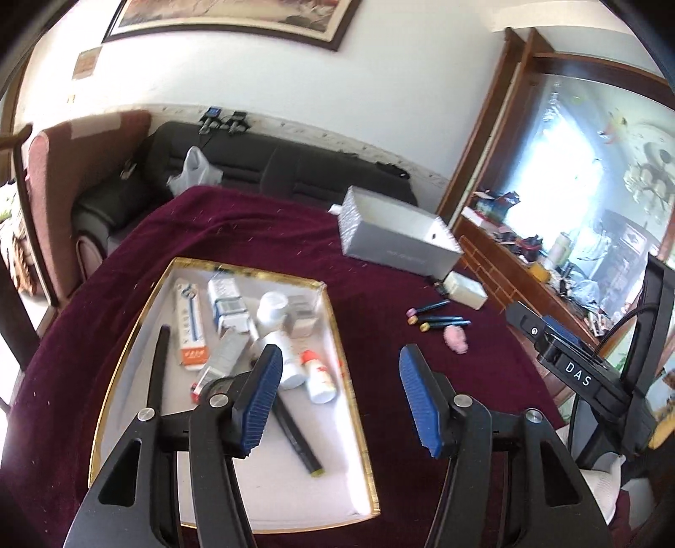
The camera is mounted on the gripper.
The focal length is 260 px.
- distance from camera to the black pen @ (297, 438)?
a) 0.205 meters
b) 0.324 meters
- a
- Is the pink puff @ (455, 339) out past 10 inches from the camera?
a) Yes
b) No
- a
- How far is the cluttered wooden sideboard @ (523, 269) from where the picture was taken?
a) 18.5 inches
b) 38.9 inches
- b
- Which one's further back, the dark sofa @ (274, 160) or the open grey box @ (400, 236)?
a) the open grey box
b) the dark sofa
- b
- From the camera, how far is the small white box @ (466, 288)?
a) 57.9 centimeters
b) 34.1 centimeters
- a
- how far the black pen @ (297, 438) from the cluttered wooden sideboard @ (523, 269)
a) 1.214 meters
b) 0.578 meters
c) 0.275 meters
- a
